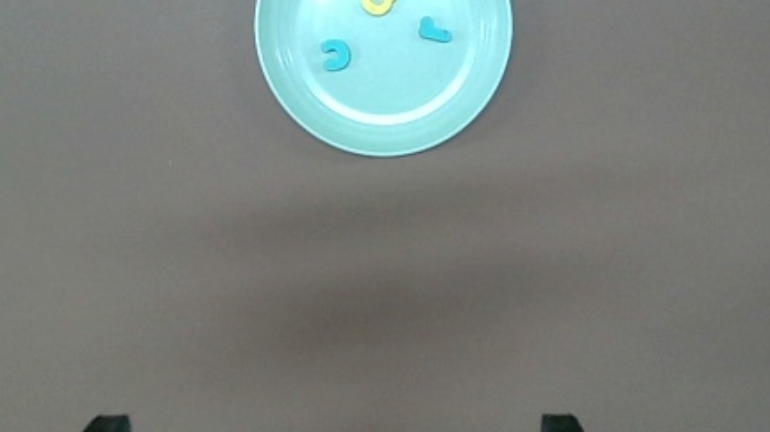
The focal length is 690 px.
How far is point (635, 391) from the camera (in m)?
0.613
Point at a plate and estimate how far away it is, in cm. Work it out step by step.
Position in the image: (383, 16)
Endpoints: (256, 25), (511, 25)
Size in pixels = 511 - 256 = 255 px
Physical size: about 19.6 cm
Distance = focal length * physical size / size in pixels = 690 * 19.6 / 255 = 53.0 cm
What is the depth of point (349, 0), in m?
0.545
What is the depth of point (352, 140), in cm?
55.4
